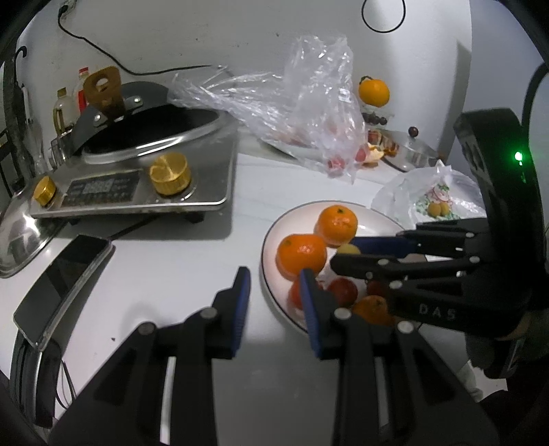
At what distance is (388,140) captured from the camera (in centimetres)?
42.5

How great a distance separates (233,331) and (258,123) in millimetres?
363

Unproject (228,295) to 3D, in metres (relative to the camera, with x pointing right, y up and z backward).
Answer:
(-0.022, -0.036, -0.095)

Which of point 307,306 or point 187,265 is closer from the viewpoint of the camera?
point 307,306

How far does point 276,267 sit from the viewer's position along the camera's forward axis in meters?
0.183

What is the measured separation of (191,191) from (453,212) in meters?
0.459

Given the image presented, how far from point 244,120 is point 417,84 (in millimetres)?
747

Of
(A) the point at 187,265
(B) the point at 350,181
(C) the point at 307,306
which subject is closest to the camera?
(C) the point at 307,306

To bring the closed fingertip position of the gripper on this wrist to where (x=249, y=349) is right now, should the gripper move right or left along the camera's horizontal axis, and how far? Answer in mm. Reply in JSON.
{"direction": "left", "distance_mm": 19}

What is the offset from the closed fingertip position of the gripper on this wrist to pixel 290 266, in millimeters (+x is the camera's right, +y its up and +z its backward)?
(15, -3, -42)

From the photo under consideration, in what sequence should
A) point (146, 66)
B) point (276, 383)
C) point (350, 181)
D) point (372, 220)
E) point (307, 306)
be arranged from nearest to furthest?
point (307, 306) < point (276, 383) < point (372, 220) < point (350, 181) < point (146, 66)

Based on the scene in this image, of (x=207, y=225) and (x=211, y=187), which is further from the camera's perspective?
(x=207, y=225)

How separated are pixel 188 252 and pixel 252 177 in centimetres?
17.7

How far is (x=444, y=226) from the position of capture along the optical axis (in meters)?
0.130

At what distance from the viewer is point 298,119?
1.121ft

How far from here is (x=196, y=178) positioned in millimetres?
195

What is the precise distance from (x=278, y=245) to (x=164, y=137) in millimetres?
206

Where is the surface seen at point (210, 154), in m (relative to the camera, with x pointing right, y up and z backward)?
(-0.072, 0.077, -0.225)

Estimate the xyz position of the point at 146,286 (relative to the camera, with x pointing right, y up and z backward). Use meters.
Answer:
(-0.128, -0.066, -0.178)

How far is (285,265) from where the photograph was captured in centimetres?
17.4

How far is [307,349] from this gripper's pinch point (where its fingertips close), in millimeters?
77

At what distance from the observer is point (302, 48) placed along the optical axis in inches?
11.38

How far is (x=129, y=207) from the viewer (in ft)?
0.569

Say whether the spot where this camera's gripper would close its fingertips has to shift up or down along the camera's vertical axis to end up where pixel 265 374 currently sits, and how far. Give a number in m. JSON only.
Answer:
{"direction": "down", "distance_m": 0.082}

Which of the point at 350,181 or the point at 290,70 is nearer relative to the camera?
the point at 290,70

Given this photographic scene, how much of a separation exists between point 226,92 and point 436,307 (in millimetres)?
461

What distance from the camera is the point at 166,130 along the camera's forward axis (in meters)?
0.256
